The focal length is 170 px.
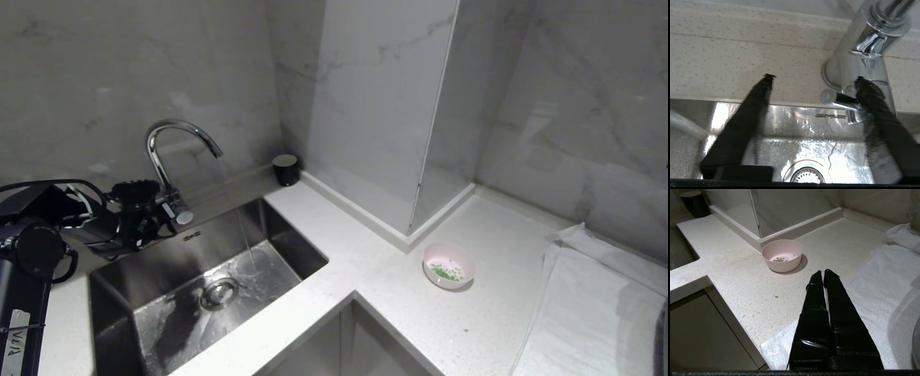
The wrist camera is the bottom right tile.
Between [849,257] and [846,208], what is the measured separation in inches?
12.54

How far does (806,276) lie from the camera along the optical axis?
0.464 metres

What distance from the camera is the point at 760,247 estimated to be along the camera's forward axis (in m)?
0.562

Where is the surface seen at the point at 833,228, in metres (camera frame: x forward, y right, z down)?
(0.663, 0.152, -0.218)

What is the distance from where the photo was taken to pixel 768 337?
344mm

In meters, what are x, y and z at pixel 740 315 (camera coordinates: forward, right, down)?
(0.393, -0.123, 0.075)

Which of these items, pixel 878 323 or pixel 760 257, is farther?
pixel 760 257

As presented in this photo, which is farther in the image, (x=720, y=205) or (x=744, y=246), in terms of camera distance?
(x=720, y=205)

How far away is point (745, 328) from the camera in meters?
0.366

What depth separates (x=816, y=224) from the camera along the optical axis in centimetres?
65.8

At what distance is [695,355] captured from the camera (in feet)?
2.165

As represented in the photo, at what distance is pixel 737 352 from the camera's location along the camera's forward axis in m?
0.804

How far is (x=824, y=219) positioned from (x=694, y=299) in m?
0.538

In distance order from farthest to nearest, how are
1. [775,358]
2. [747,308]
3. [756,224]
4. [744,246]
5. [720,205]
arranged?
[720,205]
[744,246]
[756,224]
[747,308]
[775,358]

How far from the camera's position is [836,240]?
588mm

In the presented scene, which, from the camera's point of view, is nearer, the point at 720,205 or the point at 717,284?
the point at 717,284

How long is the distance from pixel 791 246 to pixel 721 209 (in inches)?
16.39

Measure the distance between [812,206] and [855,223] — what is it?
7.69 inches

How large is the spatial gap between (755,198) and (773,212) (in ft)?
0.237

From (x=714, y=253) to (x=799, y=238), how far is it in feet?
0.969

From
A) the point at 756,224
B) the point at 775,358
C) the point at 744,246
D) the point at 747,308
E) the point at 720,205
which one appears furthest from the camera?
the point at 720,205

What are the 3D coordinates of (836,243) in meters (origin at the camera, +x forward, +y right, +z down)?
(0.579, 0.146, -0.138)

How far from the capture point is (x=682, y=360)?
0.637 metres
